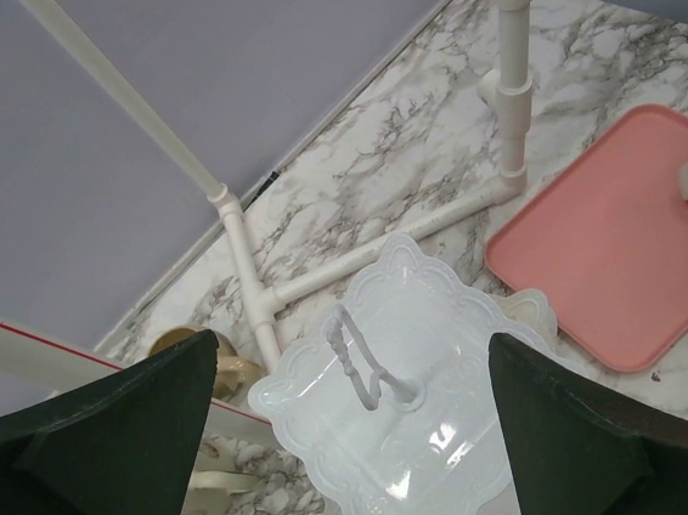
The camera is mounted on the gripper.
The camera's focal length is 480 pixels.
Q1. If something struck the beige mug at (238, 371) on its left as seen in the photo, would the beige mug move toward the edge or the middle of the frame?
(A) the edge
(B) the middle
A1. B

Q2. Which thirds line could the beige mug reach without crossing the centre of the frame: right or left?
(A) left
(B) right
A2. A

